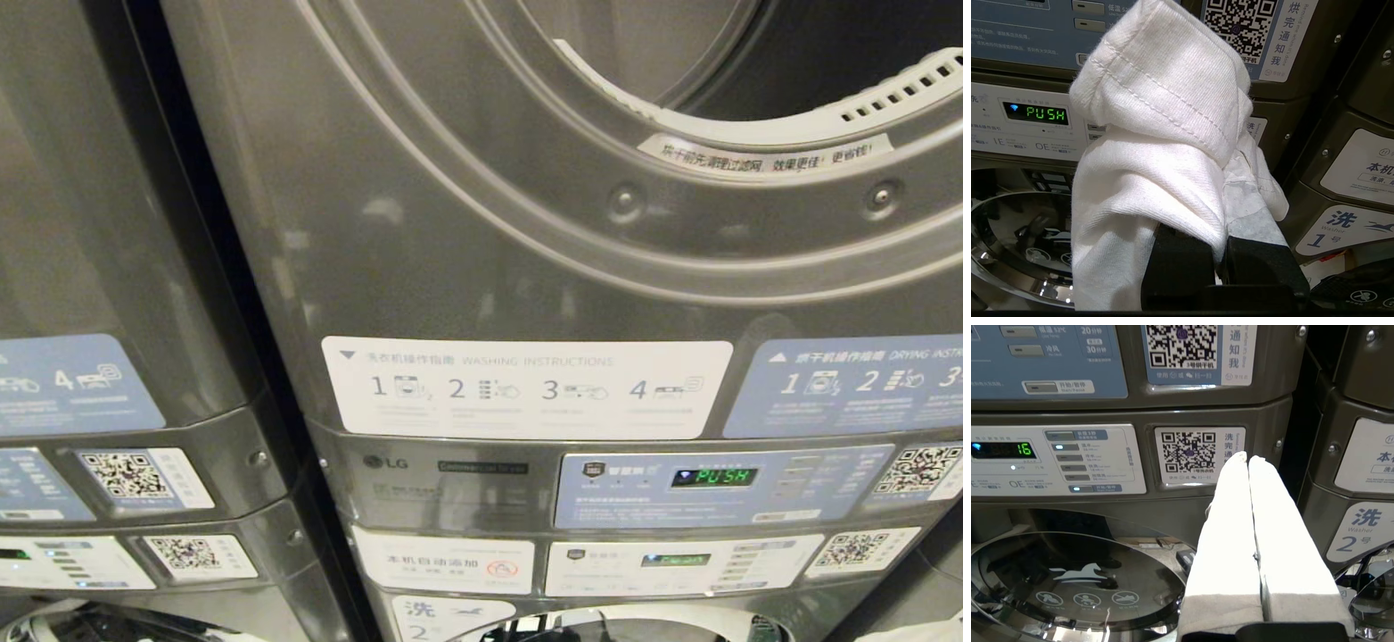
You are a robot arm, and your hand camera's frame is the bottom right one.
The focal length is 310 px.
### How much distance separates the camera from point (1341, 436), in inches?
Roughly 14.0 in.

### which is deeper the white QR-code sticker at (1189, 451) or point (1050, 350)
The white QR-code sticker at (1189, 451) is further away.

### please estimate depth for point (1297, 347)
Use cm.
Depth: 29.7 cm.

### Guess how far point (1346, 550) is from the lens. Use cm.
Roughly 48.0 cm from the viewpoint.

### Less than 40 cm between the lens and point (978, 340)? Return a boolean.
true

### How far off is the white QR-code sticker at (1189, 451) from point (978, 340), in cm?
Approximately 21.4 cm.

